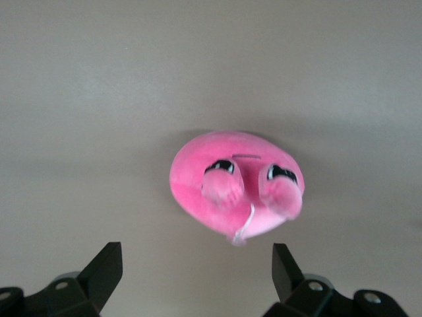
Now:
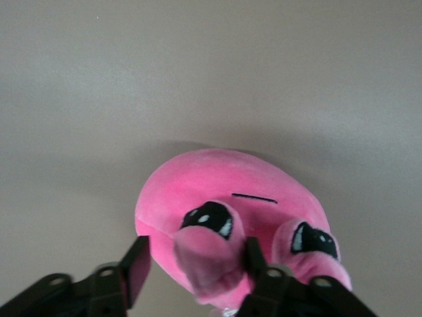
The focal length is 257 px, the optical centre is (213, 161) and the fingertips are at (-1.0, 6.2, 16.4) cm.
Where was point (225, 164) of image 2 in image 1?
[226, 138]
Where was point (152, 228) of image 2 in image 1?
[183, 185]
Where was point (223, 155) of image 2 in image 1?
[225, 133]
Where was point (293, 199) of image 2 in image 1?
[272, 155]
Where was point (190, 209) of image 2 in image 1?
[207, 166]
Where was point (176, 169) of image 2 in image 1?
[194, 146]
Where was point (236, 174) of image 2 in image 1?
[234, 143]
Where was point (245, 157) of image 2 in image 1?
[239, 133]
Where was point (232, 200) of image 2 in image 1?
[232, 158]
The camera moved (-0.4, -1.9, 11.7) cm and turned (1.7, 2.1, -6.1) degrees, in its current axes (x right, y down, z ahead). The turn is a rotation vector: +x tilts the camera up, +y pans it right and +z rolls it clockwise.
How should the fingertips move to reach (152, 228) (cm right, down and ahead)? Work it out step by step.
Match in image 1: (183, 185)
Lens distortion: small
With the camera's turn undone = (183, 185) rotated by (-1.7, -2.1, 6.1) degrees = (171, 189)
Disparity in y = 189 − 228 = -39 px
Pixels from centre = 189 − 161 = 28 px
Depth = (focal length × move down − pixels from centre × move ahead) ÷ disparity = (257 × (-1.9) − 28 × 11.7) ÷ (-39) = (-488.3 − 327.6) ÷ (-39) = -815.9 ÷ (-39) = 20.9 cm
Right of the camera = (x − centre x) × depth ÷ focal length = (152 − 213) × 20.9 ÷ 257 = -5.0 cm
Down from the camera = (y − centre y) × depth ÷ focal length = (228 − 161) × 20.9 ÷ 257 = 5.4 cm
Offset = (right, down, depth) − fingertips = (-5.0, 5.4, 20.9) − (-1.0, 6.2, 16.4) = (-4.0, -0.8, 4.5) cm
Between the fingers? no
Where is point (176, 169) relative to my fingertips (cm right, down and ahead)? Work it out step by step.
Match in image 1: (194, 146)
Lens distortion: small, but the point shifts too little to triangulate reliably
Depth by eye ≈ 22.9 cm
Right of the camera = (x − centre x) × depth ÷ focal length = (176 − 213) × 22.9 ÷ 257 = -3.3 cm
Down from the camera = (y − centre y) × depth ÷ focal length = (169 − 161) × 22.9 ÷ 257 = 0.7 cm
Offset = (right, down, depth) − fingertips = (-3.3, 0.7, 22.9) − (-1.0, 6.2, 16.4) = (-2.3, -5.5, 6.5) cm
Between the fingers? no
